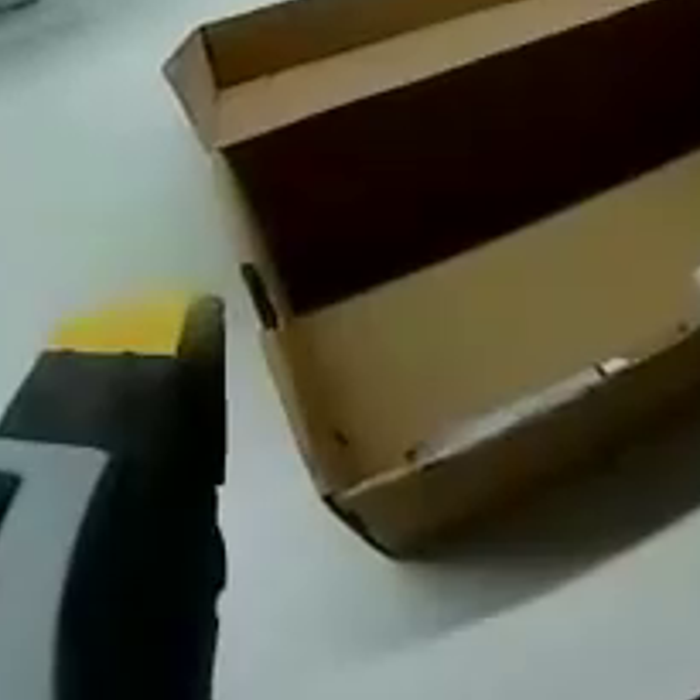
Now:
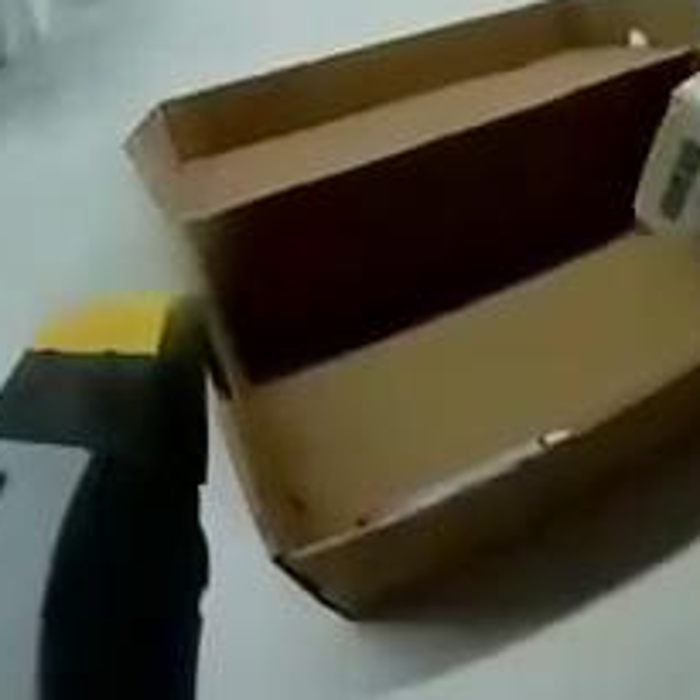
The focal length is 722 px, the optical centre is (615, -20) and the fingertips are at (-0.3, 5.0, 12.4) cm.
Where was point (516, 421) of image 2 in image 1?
[572, 348]
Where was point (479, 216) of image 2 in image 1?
[532, 136]
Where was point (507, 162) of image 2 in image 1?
[557, 81]
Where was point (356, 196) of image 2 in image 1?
[403, 116]
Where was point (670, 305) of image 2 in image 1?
out of view
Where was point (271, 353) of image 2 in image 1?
[315, 281]
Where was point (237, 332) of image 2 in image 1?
[279, 260]
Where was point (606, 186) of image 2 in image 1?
[661, 104]
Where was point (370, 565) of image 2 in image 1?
[420, 502]
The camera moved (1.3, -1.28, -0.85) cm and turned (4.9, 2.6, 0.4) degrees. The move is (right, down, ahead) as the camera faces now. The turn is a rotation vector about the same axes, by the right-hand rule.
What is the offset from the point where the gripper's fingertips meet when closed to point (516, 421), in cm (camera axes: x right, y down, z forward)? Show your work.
In image 1: (572, 348)
Lens distortion: too large to triangulate
Depth by eye ≈ 27.4 cm
Right of the camera ≈ -4.4 cm
Down from the camera ≈ 19.4 cm
From the fingertips = (right, down, depth) - fingertips = (-4.4, 19.4, 27.4) - (-0.3, 5.0, 12.4) = (-4.1, 14.4, 15.0) cm
Is that point where the fingertips would close? no
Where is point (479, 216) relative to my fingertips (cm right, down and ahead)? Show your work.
In image 1: (532, 136)
Lens distortion: too large to triangulate
Depth by eye ≈ 33.9 cm
Right of the camera ≈ -6.7 cm
Down from the camera ≈ 11.7 cm
From the fingertips = (right, down, depth) - fingertips = (-6.7, 11.7, 33.9) - (-0.3, 5.0, 12.4) = (-6.4, 6.7, 21.5) cm
Is that point where the fingertips would close? no
